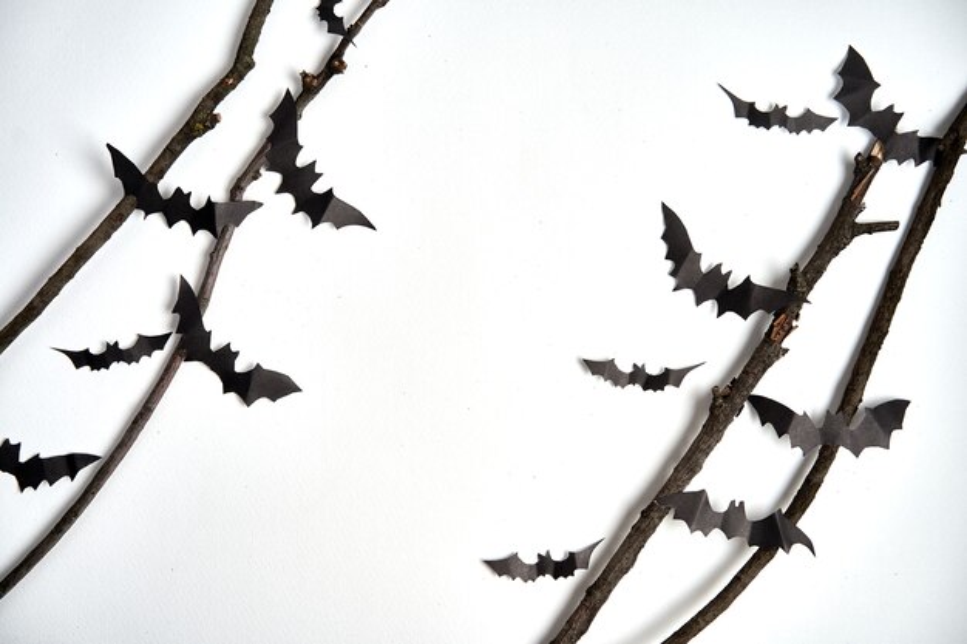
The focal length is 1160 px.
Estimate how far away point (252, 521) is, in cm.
83.2
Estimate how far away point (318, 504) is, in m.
0.835
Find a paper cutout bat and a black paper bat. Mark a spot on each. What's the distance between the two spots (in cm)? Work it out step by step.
Paper cutout bat: pixel (833, 425), depth: about 82.4 cm
Black paper bat: pixel (736, 522), depth: about 81.5 cm
Difference across the image: about 9.8 cm
Depth difference = 82.4 - 81.5 = 0.9 cm
Straight-line distance = sqrt(difference across the image^2 + depth difference^2) = sqrt(9.8^2 + 0.9^2) = 9.8 cm
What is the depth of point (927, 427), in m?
0.866
